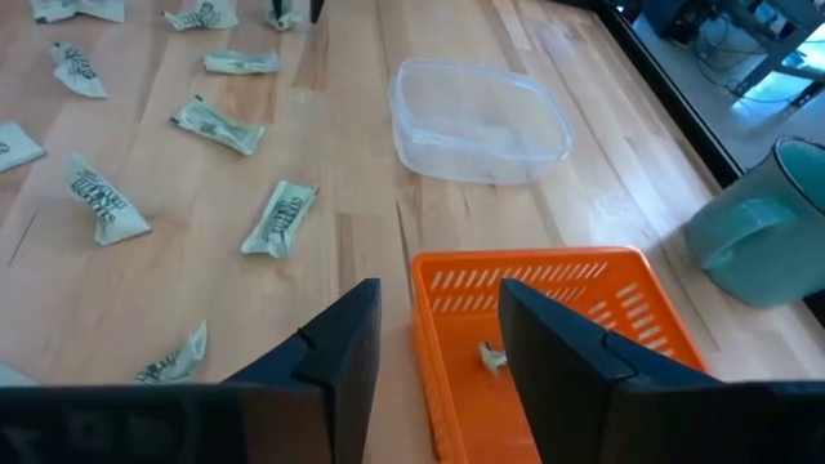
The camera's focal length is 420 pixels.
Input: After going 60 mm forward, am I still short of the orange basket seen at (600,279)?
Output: yes
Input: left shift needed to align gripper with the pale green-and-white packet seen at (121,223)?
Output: yes
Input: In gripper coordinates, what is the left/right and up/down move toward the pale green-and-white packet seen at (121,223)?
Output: left 171 mm and down 22 mm
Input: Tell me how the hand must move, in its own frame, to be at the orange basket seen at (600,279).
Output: right 111 mm, down 68 mm and forward 146 mm
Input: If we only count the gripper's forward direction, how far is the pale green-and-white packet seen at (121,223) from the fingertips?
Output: 121 mm
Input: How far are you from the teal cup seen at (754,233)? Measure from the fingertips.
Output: 304 mm
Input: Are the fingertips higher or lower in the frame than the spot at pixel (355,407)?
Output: higher
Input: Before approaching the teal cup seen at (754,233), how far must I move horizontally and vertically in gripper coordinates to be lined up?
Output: right 236 mm and down 52 mm
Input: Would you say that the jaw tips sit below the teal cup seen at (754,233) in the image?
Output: yes
